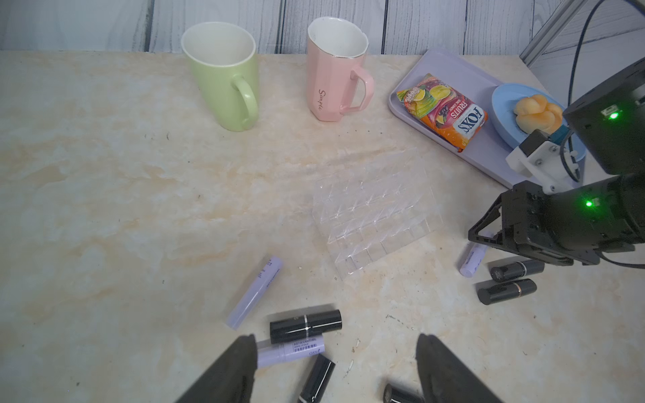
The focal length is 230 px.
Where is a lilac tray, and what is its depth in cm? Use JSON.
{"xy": [487, 150], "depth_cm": 40.9}
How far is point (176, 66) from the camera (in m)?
0.369
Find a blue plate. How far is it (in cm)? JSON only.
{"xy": [509, 93], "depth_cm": 47.1}
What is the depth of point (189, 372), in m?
0.212
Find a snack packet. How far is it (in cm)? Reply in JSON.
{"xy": [435, 104], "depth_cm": 38.7}
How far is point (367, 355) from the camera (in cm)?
24.5
